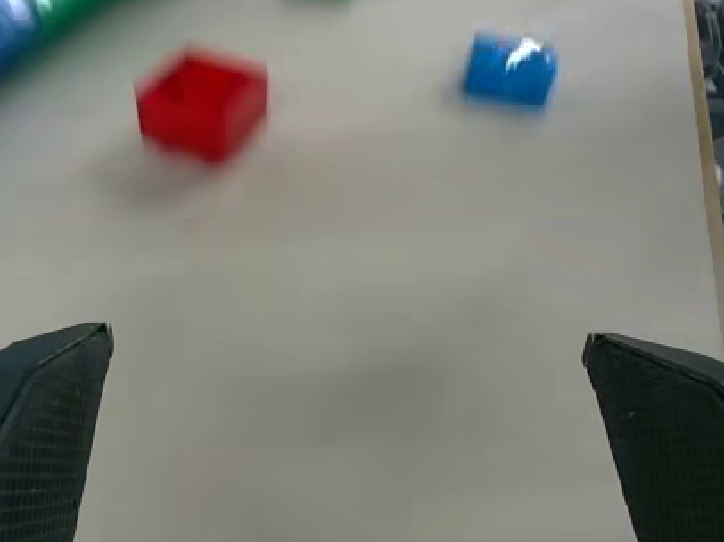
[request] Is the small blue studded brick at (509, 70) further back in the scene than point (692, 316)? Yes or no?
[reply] Yes
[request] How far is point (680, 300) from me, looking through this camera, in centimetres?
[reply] The depth is 19.6 centimetres.
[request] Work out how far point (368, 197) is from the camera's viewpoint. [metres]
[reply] It's about 0.217 metres away.
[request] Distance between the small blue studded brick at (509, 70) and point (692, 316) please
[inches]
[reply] That's roughly 4.4 inches.
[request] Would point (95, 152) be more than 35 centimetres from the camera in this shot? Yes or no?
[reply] No
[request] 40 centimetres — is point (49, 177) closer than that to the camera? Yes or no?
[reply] Yes
